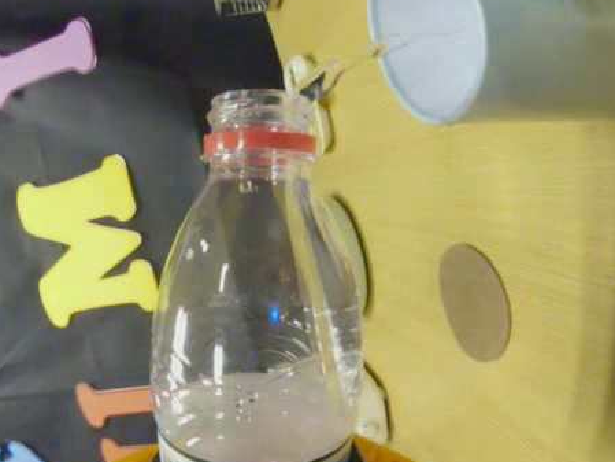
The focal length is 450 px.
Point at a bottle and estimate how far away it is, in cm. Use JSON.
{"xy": [256, 336], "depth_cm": 10.3}
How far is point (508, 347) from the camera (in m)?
0.309
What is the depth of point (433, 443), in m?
0.469
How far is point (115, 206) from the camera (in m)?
0.903
